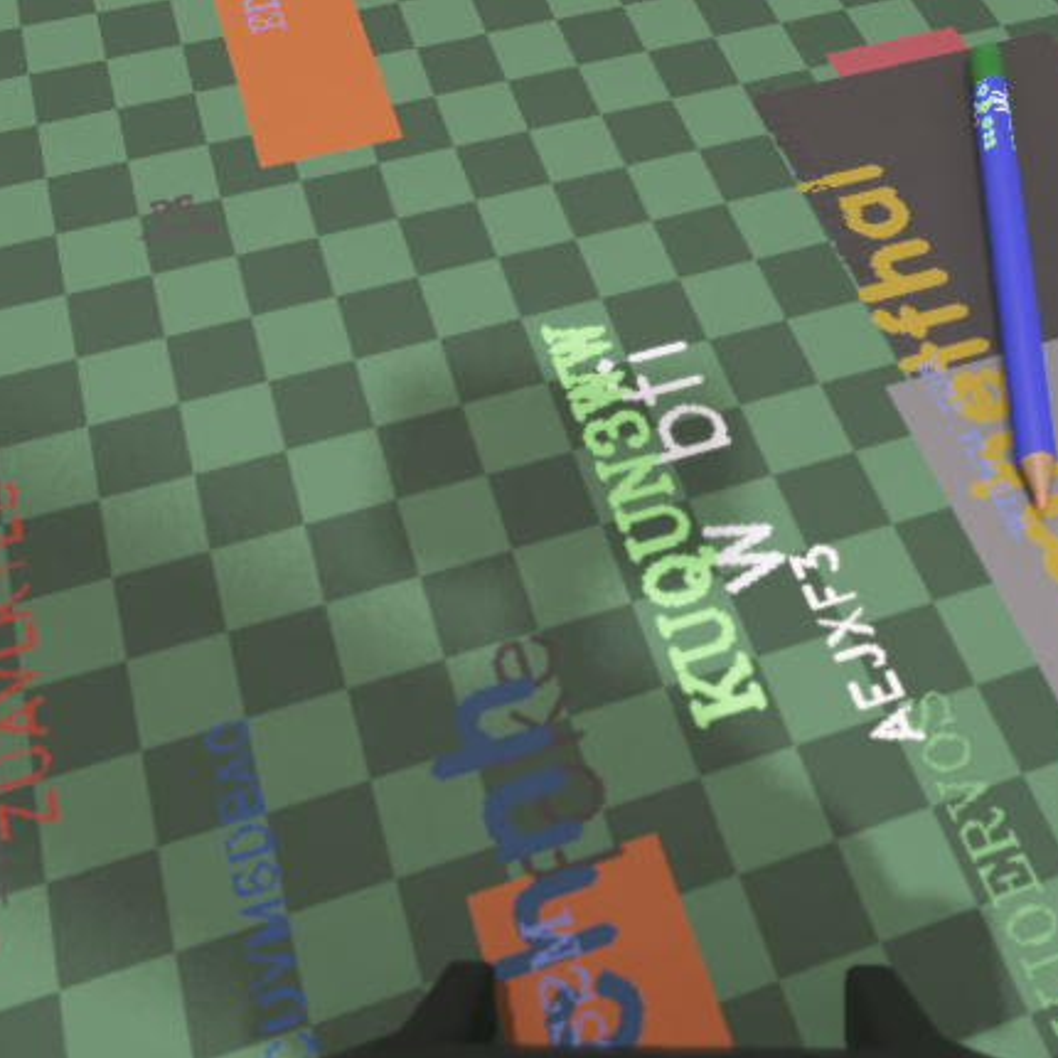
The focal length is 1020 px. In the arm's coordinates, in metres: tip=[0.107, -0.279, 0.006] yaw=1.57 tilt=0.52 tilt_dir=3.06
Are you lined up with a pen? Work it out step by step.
Pen: pixel (1012, 274)
Where the gripper would land: (667, 1007)
Offset right in the picture ~ 0.069 m
Offset up in the picture ~ 0.142 m
Picture right, in the arm's axes = (cos(yaw), sin(yaw)) = (cos(1.57), sin(1.57)) = (0.001, 1.000)
Picture up, in the arm's axes = (-sin(yaw), cos(yaw)) = (-1.000, 0.001)
Move = offset right * picture right + offset up * picture up = 0.069 * (0.001, 1.000) + 0.142 * (-1.000, 0.001) = (-0.142, 0.069) m
New position = tip + move = (0.107, -0.279) + (-0.142, 0.069) = (-0.035, -0.210) m
Length of the move = sqrt((-0.142)**2 + 0.069**2) = 0.158 m
Lined up (within 0.02 m)? 0.158 >= 0.02, so no
